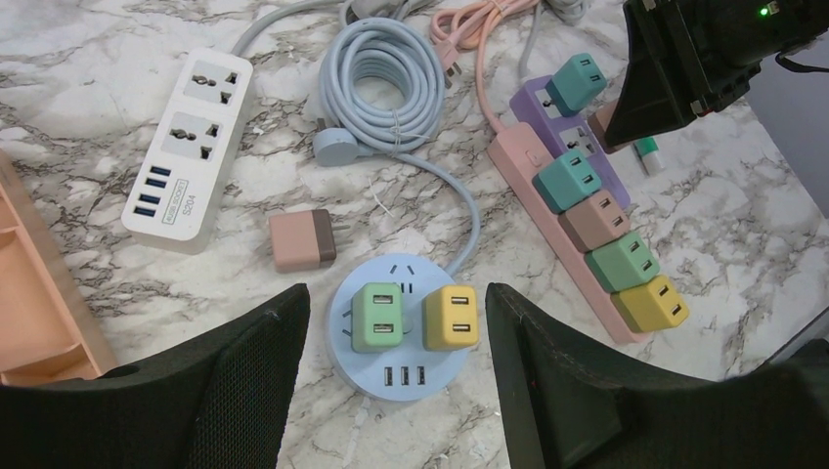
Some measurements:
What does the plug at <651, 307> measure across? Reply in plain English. I'd estimate 4.6 centimeters.
